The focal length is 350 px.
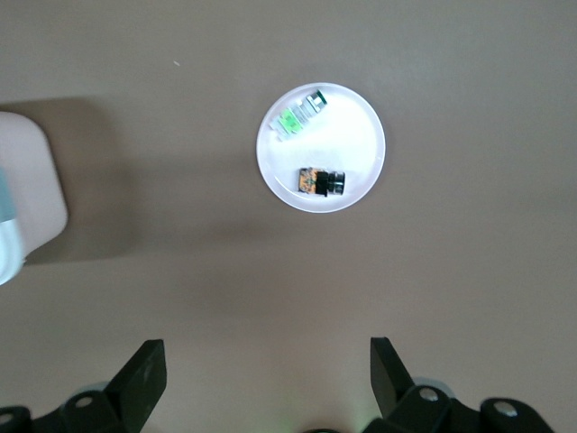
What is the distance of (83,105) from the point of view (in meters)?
0.514

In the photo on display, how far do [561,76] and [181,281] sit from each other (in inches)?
25.43

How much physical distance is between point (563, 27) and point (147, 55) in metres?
0.567

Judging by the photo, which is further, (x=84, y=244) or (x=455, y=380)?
(x=455, y=380)

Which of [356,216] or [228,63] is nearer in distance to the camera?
[228,63]

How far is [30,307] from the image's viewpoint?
0.615m

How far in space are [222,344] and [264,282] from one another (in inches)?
5.75

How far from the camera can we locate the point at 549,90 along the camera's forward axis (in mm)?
484

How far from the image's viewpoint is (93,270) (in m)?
0.590

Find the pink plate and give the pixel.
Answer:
(361, 162)

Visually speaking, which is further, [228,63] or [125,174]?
[125,174]

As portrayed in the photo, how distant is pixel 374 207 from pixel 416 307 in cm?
19.1

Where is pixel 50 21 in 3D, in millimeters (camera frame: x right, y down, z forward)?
(-334, -275, 483)

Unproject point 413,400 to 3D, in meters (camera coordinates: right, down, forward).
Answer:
(0.036, 0.054, 0.101)

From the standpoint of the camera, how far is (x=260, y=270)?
57.8 centimetres

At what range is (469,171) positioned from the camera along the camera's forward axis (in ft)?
1.706

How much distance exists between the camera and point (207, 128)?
1.695 feet

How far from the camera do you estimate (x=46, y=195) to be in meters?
0.503
